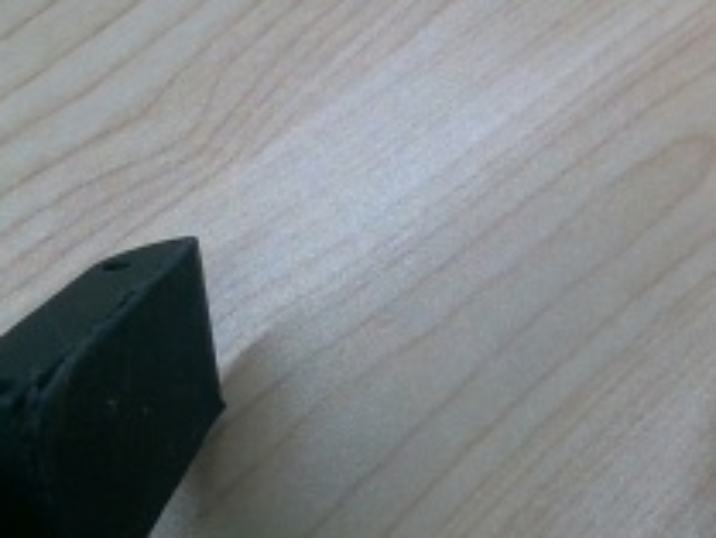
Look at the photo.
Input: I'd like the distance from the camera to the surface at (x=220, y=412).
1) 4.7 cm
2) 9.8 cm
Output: 2
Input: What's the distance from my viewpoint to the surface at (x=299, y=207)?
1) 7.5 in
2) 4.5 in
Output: 2
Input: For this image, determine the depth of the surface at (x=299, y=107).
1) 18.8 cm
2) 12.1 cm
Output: 2
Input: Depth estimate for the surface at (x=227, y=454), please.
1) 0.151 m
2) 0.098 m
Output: 2
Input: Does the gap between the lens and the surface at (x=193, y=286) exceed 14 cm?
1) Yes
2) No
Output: 2
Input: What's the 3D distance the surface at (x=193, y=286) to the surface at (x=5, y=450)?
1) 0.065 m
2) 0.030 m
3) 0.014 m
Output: 2
